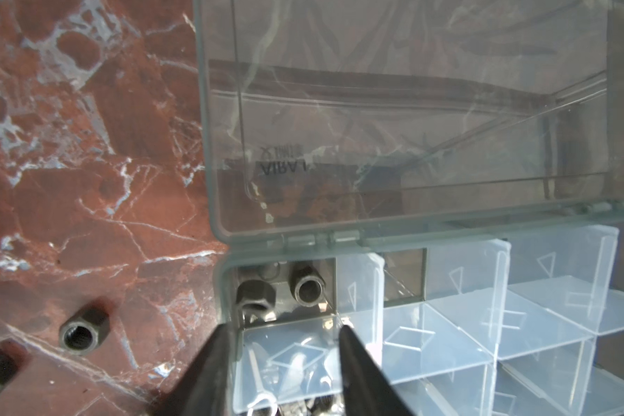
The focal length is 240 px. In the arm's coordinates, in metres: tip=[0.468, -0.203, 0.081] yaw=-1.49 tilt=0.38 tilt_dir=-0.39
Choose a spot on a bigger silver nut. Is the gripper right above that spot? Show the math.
Bigger silver nut: at (84, 330)
Spot straight below the gripper: (267, 272)
Offset right in the image: about -0.111 m
Offset up in the image: about -0.025 m
Image right, in the arm's axes = (cos(yaw), sin(yaw)) = (cos(-1.49), sin(-1.49)) = (0.081, -0.997)
Image up, in the arm's axes = (-sin(yaw), cos(yaw)) = (0.997, 0.081)
Move = offset right * image right + offset up * image up = -0.111 * (0.081, -0.997) + (-0.025) * (0.997, 0.081) = (-0.034, 0.109) m
Goal = tip + move = (0.468, -0.203) + (-0.034, 0.109) = (0.434, -0.094) m
Length of the move = sqrt((-0.034)^2 + 0.109^2) = 0.114 m
Lined up (within 0.02 m)? 0.114 >= 0.02, so no
